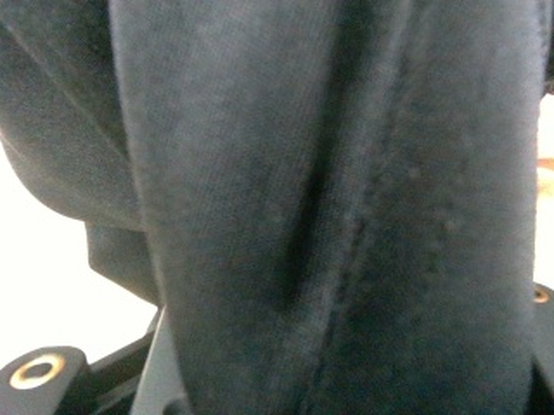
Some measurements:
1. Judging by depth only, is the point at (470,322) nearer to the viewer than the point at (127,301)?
yes
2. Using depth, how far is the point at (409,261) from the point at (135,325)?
approximately 10.0 inches
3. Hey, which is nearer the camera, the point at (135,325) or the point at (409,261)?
the point at (409,261)
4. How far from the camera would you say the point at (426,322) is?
approximately 2.2 inches
